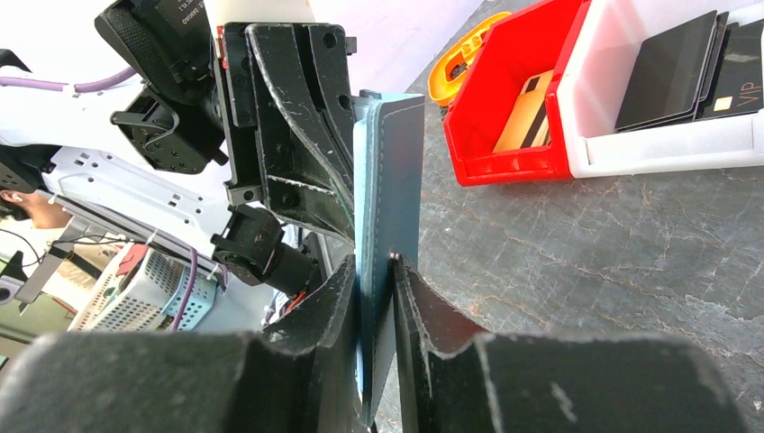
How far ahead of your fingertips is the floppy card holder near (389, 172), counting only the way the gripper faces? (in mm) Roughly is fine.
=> 7 millimetres.
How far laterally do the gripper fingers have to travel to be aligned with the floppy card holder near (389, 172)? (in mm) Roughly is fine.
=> 5 millimetres right.
